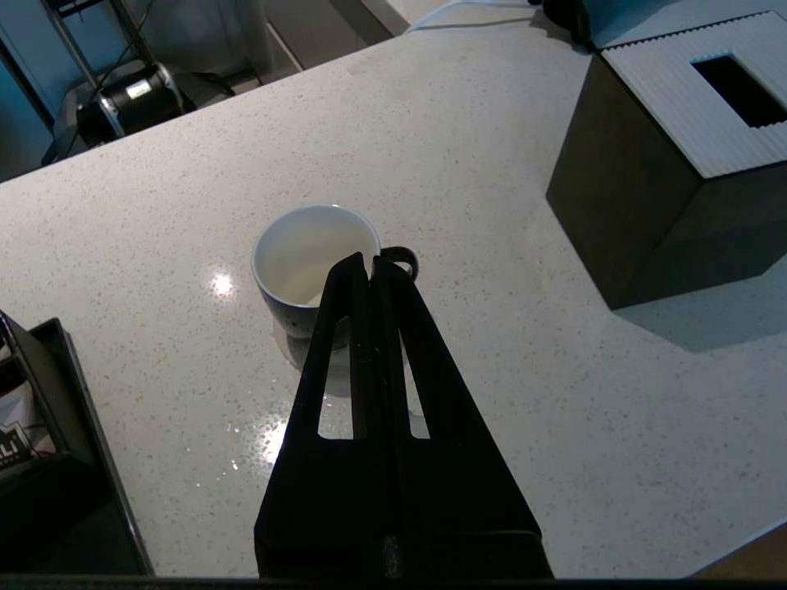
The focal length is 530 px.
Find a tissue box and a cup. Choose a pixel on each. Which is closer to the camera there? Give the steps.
Tissue box: at (698, 181), depth ≈ 31.3 cm
Cup: at (323, 232), depth ≈ 40.9 cm
Compare the depths: 31.3 < 40.9
Closer: tissue box
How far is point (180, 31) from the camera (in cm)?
167.7
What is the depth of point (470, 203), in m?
0.505
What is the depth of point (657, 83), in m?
0.349
